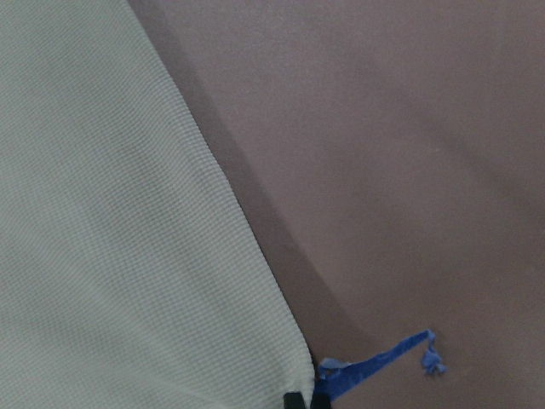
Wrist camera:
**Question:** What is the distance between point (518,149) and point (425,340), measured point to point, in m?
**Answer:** ~0.088 metres

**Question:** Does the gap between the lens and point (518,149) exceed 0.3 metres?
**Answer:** No.

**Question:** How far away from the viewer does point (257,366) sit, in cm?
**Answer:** The depth is 16.4 centimetres.

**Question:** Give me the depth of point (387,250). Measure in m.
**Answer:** Estimated at 0.169 metres.

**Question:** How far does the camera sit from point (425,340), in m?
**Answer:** Around 0.163 metres.

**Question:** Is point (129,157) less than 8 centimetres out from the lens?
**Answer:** No.

